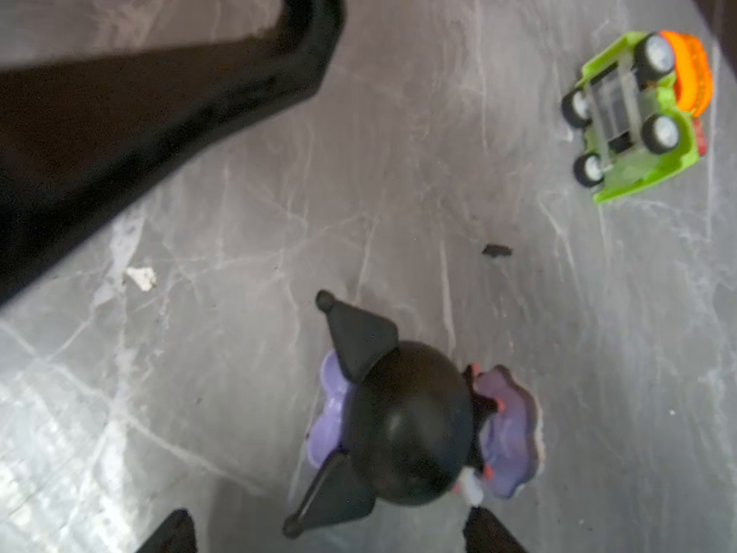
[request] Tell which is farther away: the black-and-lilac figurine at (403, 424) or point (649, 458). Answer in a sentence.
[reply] Of the black-and-lilac figurine at (403, 424) and point (649, 458), the one farther from the camera is point (649, 458).
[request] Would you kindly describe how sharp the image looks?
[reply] Soft and slightly blurry
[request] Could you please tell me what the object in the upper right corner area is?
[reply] A toy vehicle
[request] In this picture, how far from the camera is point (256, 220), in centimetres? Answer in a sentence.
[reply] The image puts point (256, 220) at a depth of 11.8 centimeters.
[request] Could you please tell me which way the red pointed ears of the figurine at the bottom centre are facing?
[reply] The pointed ears are black rather than red, and they point toward the left.
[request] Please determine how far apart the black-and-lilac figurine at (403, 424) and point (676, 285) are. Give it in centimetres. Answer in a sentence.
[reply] The estimated distance from point (676, 285) to the black-and-lilac figurine at (403, 424) is 13.2 centimeters.
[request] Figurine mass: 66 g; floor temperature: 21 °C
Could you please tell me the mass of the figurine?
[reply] 66 g
